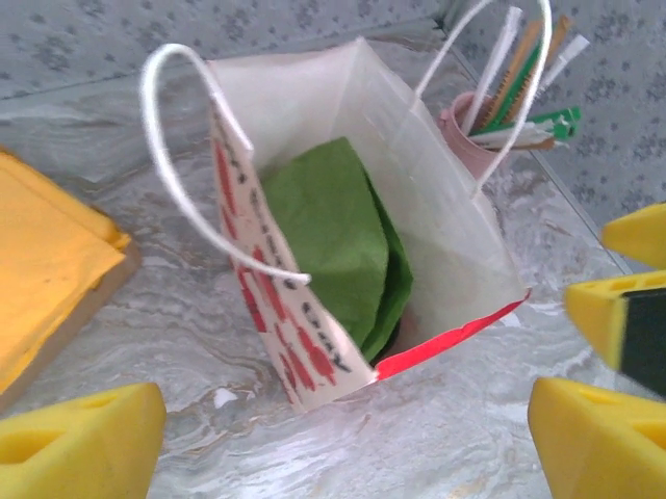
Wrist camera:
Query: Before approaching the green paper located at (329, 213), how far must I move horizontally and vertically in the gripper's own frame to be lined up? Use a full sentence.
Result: It's 1.0 cm left and 2.9 cm down in the gripper's frame.
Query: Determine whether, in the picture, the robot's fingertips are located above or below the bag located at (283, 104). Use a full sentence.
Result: The robot's fingertips appear below the bag located at (283, 104) in the picture.
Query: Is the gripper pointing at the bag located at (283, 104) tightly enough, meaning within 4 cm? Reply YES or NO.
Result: NO.
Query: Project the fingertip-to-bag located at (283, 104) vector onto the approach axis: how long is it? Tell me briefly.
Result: 25.4 cm forward.
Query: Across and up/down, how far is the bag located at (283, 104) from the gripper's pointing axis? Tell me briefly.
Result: Move the gripper 4.5 cm left and 3.9 cm up.
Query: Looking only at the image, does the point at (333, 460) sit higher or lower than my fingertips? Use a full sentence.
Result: In the image, the point at (333, 460) appears lower than the fingertips.
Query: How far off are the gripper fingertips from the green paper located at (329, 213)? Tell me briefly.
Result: Around 20.4 cm to the green paper located at (329, 213).
